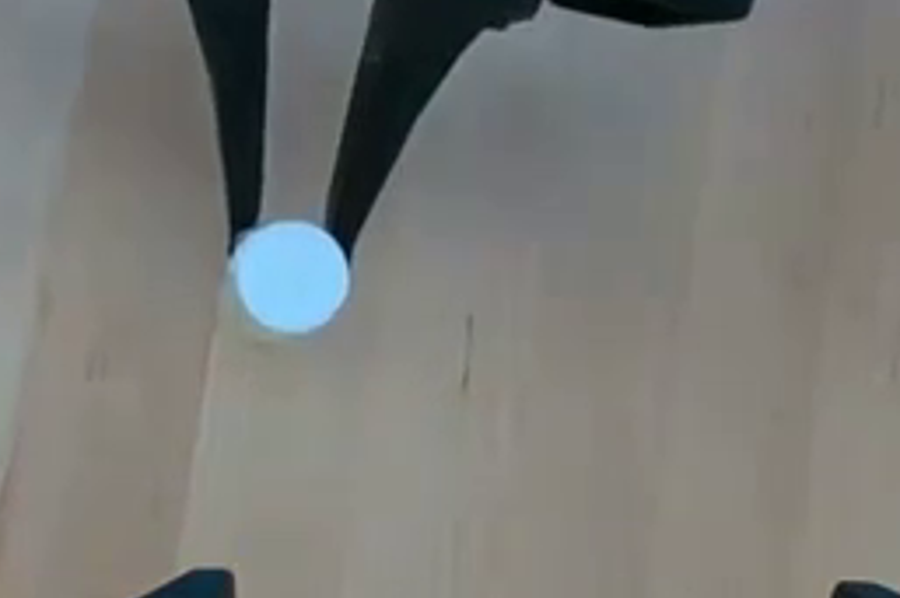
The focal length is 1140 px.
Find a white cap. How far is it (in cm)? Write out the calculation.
Location: (292, 267)
Endpoints: (232, 279), (348, 279)
Size in pixels = 348 − 232 = 116 px
Physical size ≈ 2.7 cm
Depth = focal length × physical size ÷ size in pixels = 1140 × 2.7 ÷ 116 = 26.5 cm
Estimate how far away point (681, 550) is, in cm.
35.1
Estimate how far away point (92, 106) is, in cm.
32.3
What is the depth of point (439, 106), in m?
0.34
